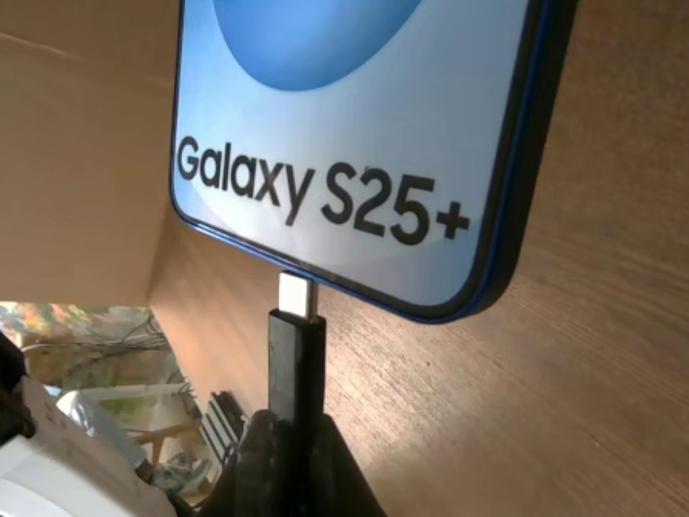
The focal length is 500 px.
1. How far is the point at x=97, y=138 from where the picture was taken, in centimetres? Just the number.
73.9
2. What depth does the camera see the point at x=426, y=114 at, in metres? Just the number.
0.063
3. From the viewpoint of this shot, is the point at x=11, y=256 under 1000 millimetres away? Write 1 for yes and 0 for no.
1
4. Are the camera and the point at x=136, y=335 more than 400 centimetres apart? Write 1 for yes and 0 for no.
0
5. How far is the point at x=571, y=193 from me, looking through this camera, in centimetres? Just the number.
31.1
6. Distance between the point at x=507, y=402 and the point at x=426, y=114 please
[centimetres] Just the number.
30.7
